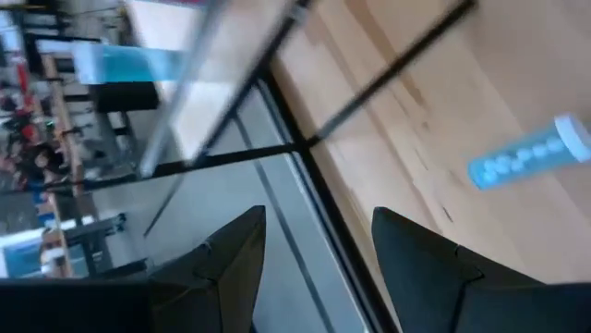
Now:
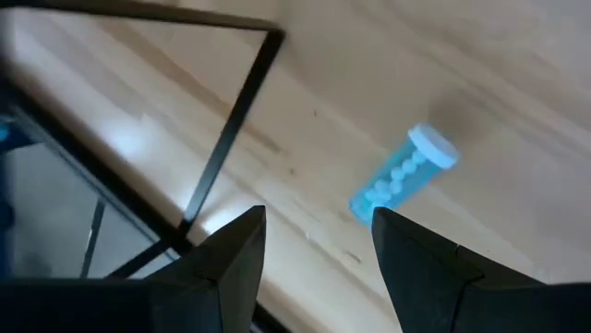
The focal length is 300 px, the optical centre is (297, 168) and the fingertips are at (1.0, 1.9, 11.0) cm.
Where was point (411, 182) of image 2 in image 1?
[535, 164]
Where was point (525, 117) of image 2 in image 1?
out of view
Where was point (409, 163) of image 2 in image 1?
[541, 147]
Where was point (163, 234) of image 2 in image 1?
[295, 140]
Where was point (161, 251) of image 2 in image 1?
[287, 150]
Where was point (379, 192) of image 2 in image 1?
[499, 165]
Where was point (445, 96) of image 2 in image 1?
out of view
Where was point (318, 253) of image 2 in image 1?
[415, 199]
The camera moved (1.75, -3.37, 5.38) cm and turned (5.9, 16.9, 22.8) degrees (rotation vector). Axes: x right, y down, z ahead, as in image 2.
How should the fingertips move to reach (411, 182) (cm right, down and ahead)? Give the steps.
Match in image 1: (535, 164)
Lens distortion: small
Corrected for the turn = (535, 164) rotated by (-5.9, -16.9, -22.8) degrees = (405, 131)
Shift in y = 131 - 182 = -51 px
Pixels from centre = 131 - 168 = -37 px
Depth = (focal length * move down - pixels from centre * move ahead) / shift = (300 * (-3.37) - (-37) * 5.38) / (-51) = (-1011 - (-199.06)) / (-51) = -811.94 / (-51) = 15.9 cm
Right of the camera = (x - centre x) * depth / focal length = (411 - 297) * 15.9 / 300 = 6.0 cm
Down from the camera = (y - centre y) * depth / focal length = (182 - 168) * 15.9 / 300 = 0.7 cm
Offset = (right, down, depth) - fingertips = (6.0, 0.7, 15.9) - (1.0, 1.9, 11.0) = (5.0, -1.2, 4.9) cm
Is that point where the fingertips would close? no
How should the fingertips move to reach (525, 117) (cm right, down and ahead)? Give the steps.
Match in image 1: out of view, so can't triangulate
Depth: about 13.8 cm
Right of the camera: about 10.7 cm
Down from the camera: about -2.4 cm
Offset = (right, down, depth) - fingertips = (10.7, -2.4, 13.8) - (1.0, 1.9, 11.0) = (9.7, -4.3, 2.8) cm
Is that point where the fingertips would close? no
